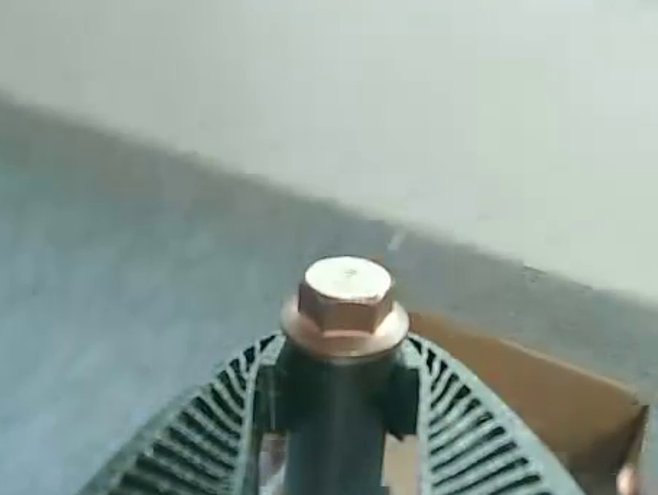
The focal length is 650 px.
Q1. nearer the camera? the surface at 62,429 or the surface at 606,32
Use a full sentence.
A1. Between the surface at 606,32 and the surface at 62,429, the nearer to the camera turns out to be the surface at 62,429.

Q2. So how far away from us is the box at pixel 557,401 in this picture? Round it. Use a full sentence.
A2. The box at pixel 557,401 has a depth from the camera of 31cm.

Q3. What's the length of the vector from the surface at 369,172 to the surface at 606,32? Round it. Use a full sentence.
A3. The surface at 606,32 lies at a distance from the surface at 369,172 of about 20cm.

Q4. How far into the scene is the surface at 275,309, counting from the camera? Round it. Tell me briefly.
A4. From the lens, the surface at 275,309 is about 41cm away.

